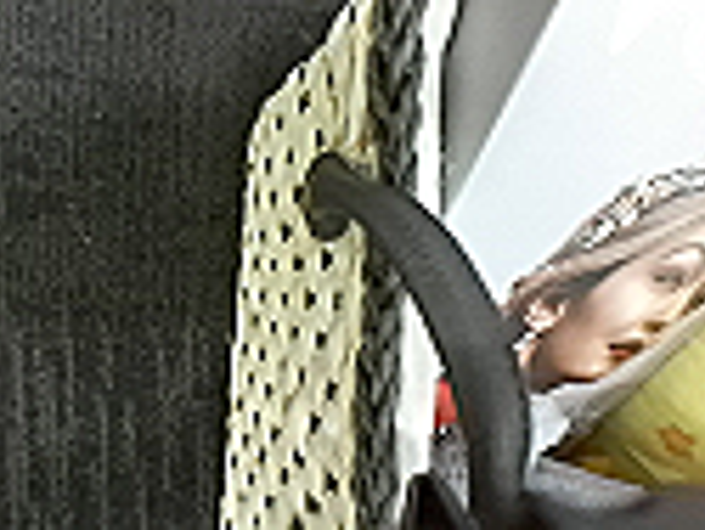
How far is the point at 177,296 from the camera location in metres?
0.274

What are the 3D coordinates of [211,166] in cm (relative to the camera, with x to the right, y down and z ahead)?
(-7.8, -5.4, 28.2)

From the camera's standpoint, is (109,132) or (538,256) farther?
(109,132)

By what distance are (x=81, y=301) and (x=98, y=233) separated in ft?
0.115

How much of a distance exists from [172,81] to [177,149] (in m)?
0.036

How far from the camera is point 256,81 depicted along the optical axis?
0.956 feet

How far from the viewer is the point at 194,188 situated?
0.912 feet

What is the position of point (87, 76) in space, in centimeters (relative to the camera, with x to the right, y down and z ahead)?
(-13.2, -9.4, 25.6)

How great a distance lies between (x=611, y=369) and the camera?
237 mm

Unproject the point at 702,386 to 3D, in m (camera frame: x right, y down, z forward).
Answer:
(0.167, 0.058, 0.236)

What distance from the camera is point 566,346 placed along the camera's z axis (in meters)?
0.212

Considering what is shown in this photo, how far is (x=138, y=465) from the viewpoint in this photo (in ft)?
0.871

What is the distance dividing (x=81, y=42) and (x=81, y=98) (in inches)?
1.10

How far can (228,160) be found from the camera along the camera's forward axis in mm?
285

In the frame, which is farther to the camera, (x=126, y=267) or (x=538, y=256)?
(x=126, y=267)

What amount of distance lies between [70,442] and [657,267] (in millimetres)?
280

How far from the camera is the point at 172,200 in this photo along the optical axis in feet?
0.896

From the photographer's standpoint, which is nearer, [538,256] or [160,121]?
[538,256]

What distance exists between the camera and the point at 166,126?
0.272m

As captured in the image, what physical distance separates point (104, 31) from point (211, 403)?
20.2 cm

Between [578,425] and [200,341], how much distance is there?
0.707 feet
